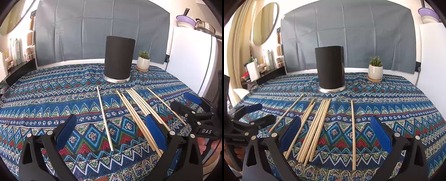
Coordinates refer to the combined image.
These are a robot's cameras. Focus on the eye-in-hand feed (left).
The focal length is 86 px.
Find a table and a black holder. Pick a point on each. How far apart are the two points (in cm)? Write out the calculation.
Table: pixel (41, 89), depth ~ 23.4 cm
Black holder: pixel (119, 58), depth ~ 27.1 cm
Difference in the image plane ~ 29.5 cm
Depth difference = 27.1 - 23.4 = 3.7 cm
Total distance = sqrt(difference in the image plane**2 + depth difference**2) = sqrt(29.5**2 + 3.7**2) = 29.7 cm
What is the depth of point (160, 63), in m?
0.747
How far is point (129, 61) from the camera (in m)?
0.290
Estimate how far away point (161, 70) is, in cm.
56.1
